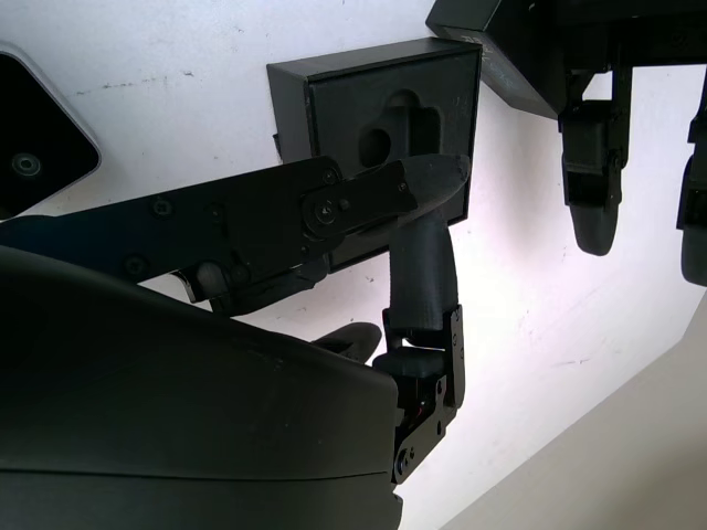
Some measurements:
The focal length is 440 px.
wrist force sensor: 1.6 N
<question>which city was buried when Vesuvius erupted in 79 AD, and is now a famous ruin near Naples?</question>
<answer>Pompeii was buried by that eruption.</answer>
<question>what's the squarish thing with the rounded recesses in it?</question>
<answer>a black box with a shaped insert</answer>
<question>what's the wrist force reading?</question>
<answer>1.6 N</answer>
<question>Are the camera and the spot at pixel <251, 110> separated by more than 0.1 m? (yes/no)</question>
<answer>yes</answer>
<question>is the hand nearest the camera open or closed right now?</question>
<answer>It looks mostly closed, with the fingertips brought together.</answer>
<question>The box seen at <381, 133> closer than the spot at pixel <231, 55>? (yes/no)</question>
<answer>no</answer>
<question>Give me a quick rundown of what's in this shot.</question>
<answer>A black robot hand with its fingertips together over a black box on a white surface, with more black robot fingers at the upper right and part of a dark, rounded-corner device at the left edge.</answer>
<question>Is distance camera to the spot at pixel <545, 353> smaller than 0.2 m? (yes/no)</question>
<answer>no</answer>
